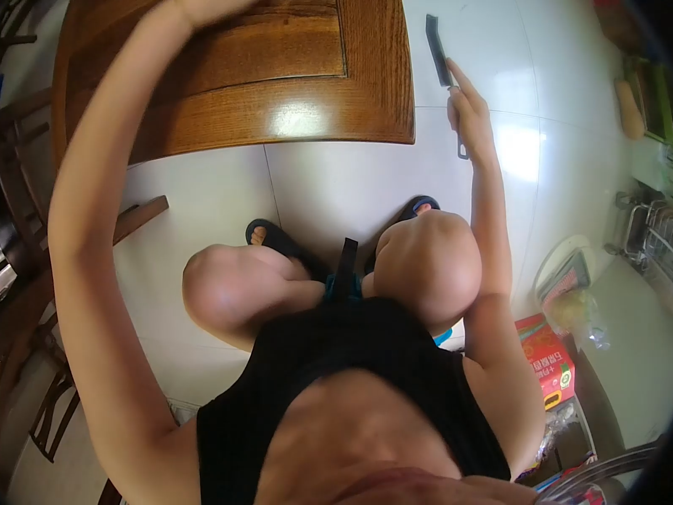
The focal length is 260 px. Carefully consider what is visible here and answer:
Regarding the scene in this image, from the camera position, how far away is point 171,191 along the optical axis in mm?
671

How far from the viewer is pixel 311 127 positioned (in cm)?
18.3

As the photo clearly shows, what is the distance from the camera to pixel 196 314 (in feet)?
0.95

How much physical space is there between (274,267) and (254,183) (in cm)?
34.3

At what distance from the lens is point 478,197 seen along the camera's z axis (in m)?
0.32

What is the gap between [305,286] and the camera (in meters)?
0.46

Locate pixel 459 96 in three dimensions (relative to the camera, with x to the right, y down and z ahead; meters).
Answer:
(0.164, -0.198, 0.260)

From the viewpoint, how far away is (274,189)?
2.137ft

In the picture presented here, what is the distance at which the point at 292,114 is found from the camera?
177 millimetres

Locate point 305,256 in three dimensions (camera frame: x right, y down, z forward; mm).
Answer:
(-86, 10, 717)

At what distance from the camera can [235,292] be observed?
31.0 cm

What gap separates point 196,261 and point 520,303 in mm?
1095

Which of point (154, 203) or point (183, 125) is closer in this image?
point (183, 125)

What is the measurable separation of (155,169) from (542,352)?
1.58 metres

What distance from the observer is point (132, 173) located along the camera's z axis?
0.66 meters

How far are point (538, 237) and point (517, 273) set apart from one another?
0.15 metres

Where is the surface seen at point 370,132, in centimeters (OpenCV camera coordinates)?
(2.7, -9.2, 18.4)

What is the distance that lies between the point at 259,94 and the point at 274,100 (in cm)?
1.4

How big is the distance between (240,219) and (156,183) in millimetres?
338
